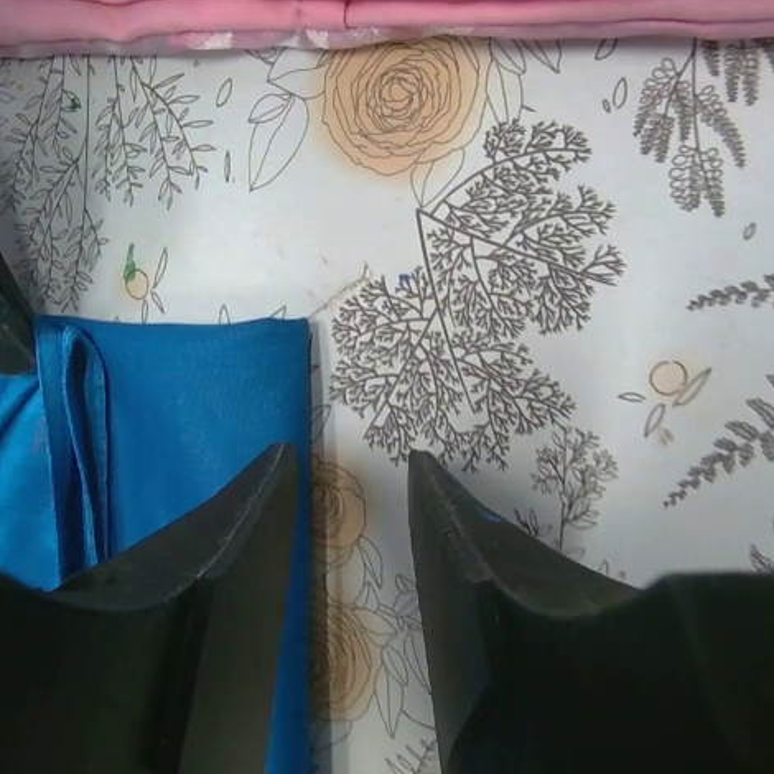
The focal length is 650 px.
**Question:** gap between jaw tips and the cloth at (30, 476)?
a: 8.5 inches b: 4.2 inches c: 2.1 inches
**Answer:** b

